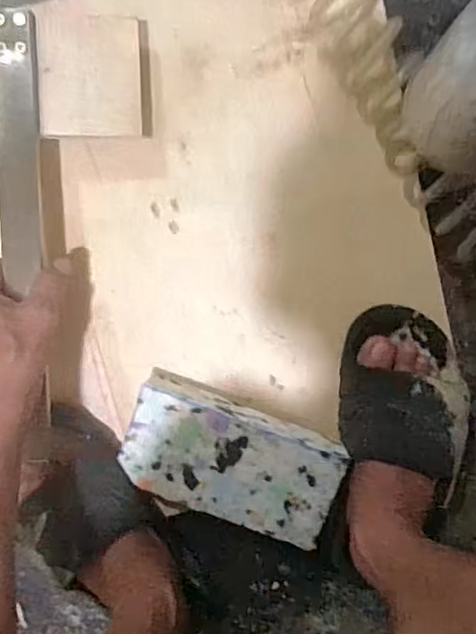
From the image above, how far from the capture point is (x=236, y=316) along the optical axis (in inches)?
20.78

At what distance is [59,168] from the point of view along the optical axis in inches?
19.70

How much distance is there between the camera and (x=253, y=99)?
50.3cm

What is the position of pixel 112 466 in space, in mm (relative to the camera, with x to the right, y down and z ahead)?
(-111, 133, 500)

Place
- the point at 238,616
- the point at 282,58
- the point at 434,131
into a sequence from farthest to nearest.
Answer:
the point at 238,616 → the point at 282,58 → the point at 434,131

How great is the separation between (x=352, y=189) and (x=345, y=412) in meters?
0.205

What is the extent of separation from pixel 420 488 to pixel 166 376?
0.245 metres

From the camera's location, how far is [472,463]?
0.578 meters

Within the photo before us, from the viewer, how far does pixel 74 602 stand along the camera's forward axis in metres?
0.571

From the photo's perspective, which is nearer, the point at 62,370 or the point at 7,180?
the point at 7,180

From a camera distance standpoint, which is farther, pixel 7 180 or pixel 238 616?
pixel 238 616

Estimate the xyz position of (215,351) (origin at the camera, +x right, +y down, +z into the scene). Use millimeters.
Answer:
(-20, 33, 527)

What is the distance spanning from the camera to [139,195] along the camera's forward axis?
0.507m

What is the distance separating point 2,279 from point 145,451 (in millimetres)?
186

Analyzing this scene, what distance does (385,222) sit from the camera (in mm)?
528

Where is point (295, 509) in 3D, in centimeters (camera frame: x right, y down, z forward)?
(5.1, 17.1, 49.5)

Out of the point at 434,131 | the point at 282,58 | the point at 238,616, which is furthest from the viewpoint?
the point at 238,616

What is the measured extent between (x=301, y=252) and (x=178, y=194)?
0.122 meters

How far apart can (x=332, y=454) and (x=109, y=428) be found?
0.652 ft

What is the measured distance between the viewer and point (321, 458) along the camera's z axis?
486 millimetres

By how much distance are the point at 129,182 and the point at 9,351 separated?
18.9 cm

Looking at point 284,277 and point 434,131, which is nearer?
point 434,131

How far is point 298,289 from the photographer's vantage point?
533mm
